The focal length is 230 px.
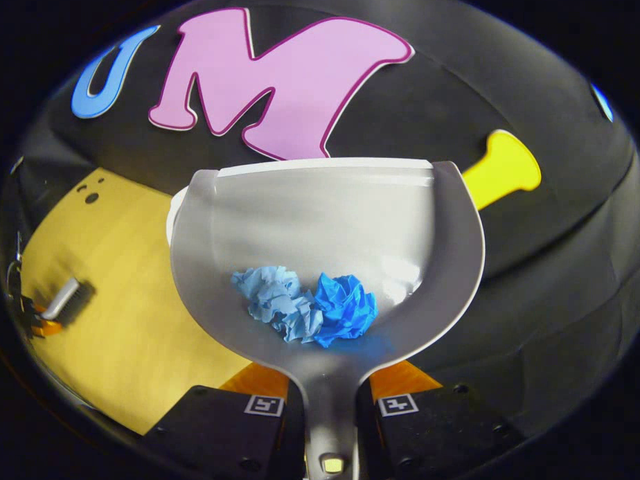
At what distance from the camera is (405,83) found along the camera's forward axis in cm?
19.7

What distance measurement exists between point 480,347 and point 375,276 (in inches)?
26.90

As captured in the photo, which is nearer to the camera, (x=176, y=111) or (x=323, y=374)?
(x=323, y=374)

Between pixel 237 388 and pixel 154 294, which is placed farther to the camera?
pixel 154 294

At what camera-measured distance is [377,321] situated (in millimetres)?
134

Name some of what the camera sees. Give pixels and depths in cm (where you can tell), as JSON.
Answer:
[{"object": "dark blue paper wad", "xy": [345, 308], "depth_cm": 12.4}, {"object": "light blue paper wad", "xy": [273, 305], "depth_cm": 13.2}, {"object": "broom", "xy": [66, 298]}, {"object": "dustpan", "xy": [325, 218], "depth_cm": 15.7}]

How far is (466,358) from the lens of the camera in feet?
1.689

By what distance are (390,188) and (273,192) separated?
8.7cm

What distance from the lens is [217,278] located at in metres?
0.144

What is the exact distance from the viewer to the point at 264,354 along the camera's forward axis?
0.099 m

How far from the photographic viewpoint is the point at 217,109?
256mm

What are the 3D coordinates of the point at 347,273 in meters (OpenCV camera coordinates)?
(0.018, 0.026, 0.148)

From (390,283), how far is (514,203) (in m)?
0.386

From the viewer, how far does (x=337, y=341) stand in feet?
0.407

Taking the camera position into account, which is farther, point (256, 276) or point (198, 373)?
point (198, 373)

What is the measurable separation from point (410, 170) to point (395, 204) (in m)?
0.035

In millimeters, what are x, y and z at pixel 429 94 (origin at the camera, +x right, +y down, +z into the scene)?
(140, -216, 201)

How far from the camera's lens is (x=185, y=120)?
27.1 centimetres
